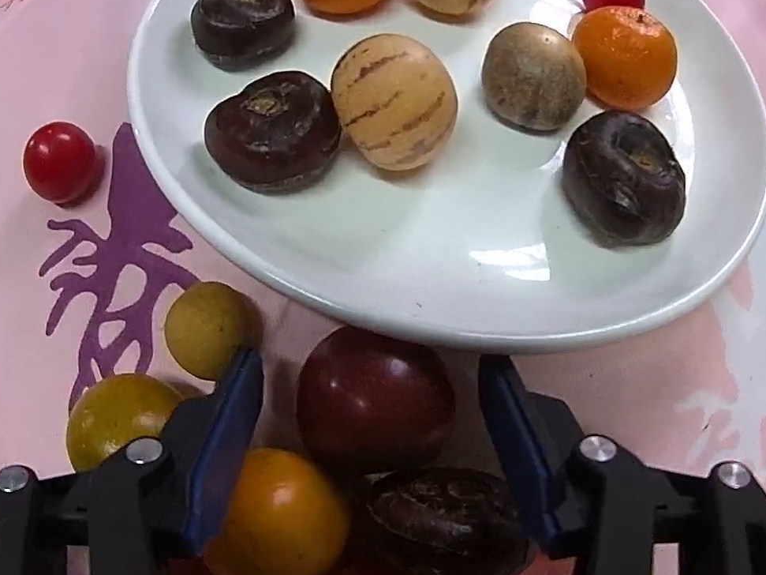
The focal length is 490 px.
**To list the glossy red apple-like fruit near column 373, row 396 ahead of the red tomato near column 62, row 164 when naming things across the image from one edge to the other, which edge, right or left, do you begin at?**
right

**If I poke the right side of the red tomato near column 62, row 164, as seen in the image, does it move closer to the small matte tan fruit near column 395, row 100?**
no

**If this image loads line by line from the top down, which of the glossy red apple-like fruit near column 373, row 396 or the red tomato near column 62, row 164 appears on screen first?**
the red tomato

